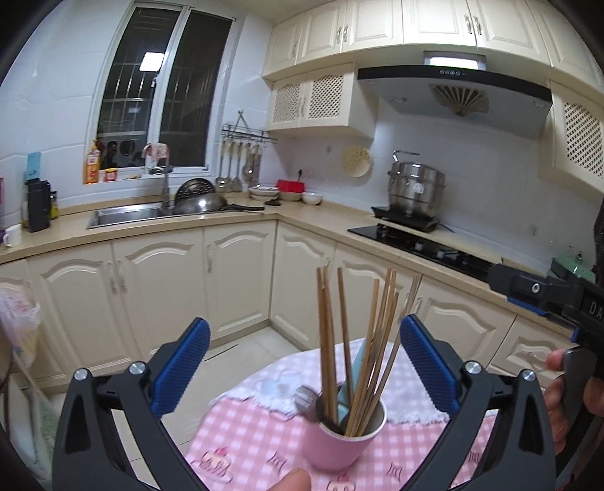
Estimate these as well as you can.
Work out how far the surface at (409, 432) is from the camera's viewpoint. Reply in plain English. That's 252 mm.
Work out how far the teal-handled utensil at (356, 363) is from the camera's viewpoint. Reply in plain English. That's 241 mm.
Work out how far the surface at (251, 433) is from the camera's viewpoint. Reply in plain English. That's 243 mm.
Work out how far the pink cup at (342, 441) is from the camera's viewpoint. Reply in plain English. That's 165 mm.
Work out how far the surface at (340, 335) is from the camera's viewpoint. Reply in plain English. That's 1091 mm.
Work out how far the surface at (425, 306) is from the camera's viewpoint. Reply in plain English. That's 770 mm.
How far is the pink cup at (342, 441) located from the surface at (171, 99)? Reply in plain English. My estimate is 1780 mm.
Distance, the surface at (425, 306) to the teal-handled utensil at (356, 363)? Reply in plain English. That's roughly 663 mm.
